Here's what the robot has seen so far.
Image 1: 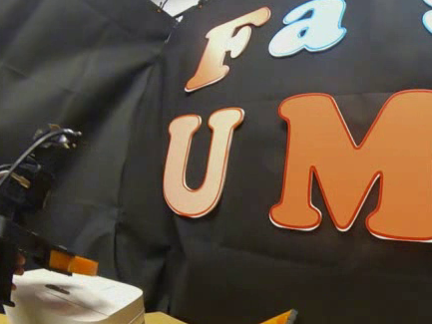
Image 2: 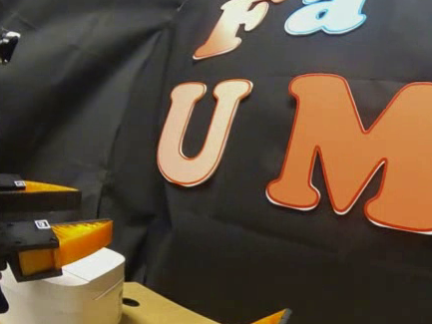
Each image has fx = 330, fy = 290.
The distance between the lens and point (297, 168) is 615 mm.
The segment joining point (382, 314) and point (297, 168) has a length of 369 mm.
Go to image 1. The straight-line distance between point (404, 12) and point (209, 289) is 920 mm.
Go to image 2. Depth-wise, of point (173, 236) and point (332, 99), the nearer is point (332, 99).
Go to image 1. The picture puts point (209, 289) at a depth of 786 mm.
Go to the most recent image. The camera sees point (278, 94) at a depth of 686 mm.
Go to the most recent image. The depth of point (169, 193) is 854 mm.
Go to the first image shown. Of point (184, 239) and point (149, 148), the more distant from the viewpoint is point (149, 148).
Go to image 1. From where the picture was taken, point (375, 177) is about 516 mm away.
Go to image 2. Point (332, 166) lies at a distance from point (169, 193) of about 457 mm.
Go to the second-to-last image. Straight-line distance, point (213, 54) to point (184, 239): 630 mm.
